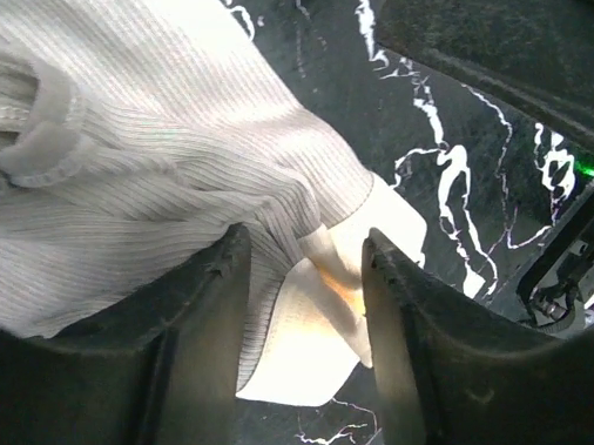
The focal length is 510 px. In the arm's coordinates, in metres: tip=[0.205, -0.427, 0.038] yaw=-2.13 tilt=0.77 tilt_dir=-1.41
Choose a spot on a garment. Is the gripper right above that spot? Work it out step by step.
Garment: at (66, 122)
Going straight down, the gripper lands at: (303, 234)
Offset right in the image ≈ -0.056 m
Offset up in the image ≈ 0.043 m
Image right, in the arm's axes = (cos(yaw), sin(yaw)) = (cos(-2.13), sin(-2.13)) = (-0.531, -0.848)
Image up, in the arm's axes = (-sin(yaw), cos(yaw)) = (0.848, -0.531)
Move = offset right × image right + offset up × image up = -0.056 × (-0.531, -0.848) + 0.043 × (0.848, -0.531) = (0.066, 0.025) m
Target = tip + move = (0.205, -0.427) + (0.066, 0.025) = (0.271, -0.402) m
Distance to move = √(0.066² + 0.025²) = 0.071 m
Lined up (within 0.02 m)? 0.071 ≥ 0.02, so no
